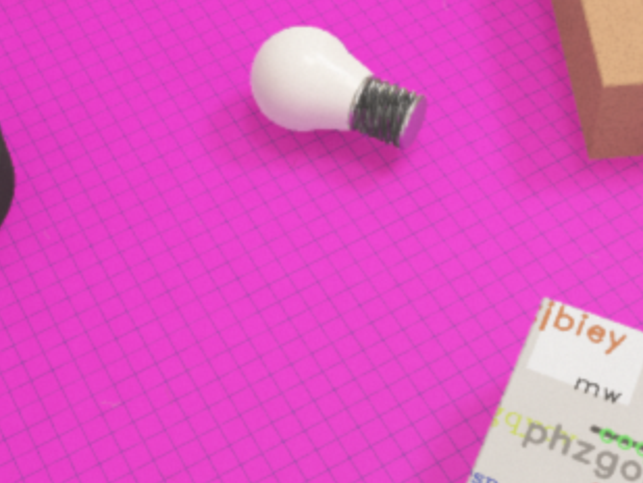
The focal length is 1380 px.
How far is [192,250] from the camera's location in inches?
22.87

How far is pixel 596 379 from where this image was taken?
482mm

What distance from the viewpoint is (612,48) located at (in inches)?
22.27

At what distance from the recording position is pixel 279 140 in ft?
2.004
